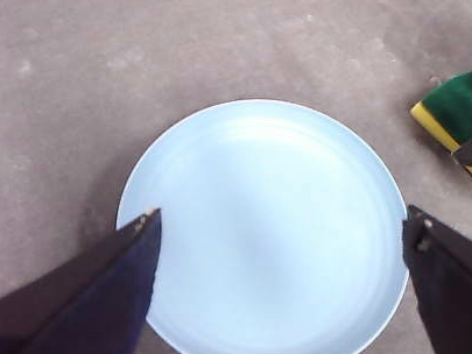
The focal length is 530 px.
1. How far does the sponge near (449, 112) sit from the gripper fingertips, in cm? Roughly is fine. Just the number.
35
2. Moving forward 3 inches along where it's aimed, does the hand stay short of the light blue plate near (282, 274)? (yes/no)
yes
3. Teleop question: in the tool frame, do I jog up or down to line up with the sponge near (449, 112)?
down
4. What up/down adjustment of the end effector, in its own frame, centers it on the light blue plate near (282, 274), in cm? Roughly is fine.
down by 16
